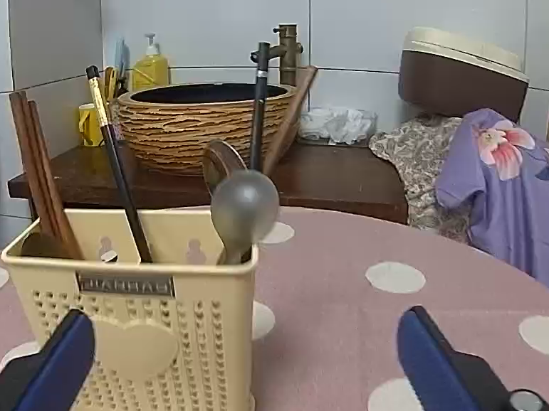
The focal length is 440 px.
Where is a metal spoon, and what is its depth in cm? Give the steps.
Pixel: (246, 202)
Edges: (211, 216), (277, 216)
Span in pixels = 277 − 211 = 66 px
True span ≈ 3.5 cm
Depth = focal length × true span / span in pixels = 440 × 3.5 / 66 = 23.3 cm
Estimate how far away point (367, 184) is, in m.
0.780
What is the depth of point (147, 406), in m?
0.250
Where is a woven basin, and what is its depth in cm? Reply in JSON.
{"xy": [171, 121], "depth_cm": 75.5}
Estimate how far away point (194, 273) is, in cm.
20.7
